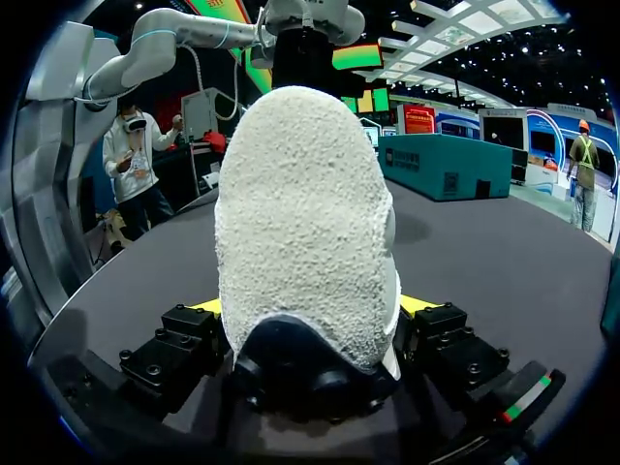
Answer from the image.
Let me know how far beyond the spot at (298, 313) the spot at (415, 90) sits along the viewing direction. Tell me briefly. Close to 566.6 cm.
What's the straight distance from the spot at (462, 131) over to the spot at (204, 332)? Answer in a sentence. They're about 819.4 cm apart.
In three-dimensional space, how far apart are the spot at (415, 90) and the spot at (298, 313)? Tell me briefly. Somewhere around 843.2 cm.
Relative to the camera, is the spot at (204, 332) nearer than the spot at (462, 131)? Yes.
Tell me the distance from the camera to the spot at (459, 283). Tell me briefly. Looks like 14.5 cm.
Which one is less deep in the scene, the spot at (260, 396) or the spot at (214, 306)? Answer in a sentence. Pretty sure it's the spot at (260, 396).
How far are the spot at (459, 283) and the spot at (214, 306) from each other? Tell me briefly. About 19.0 cm.
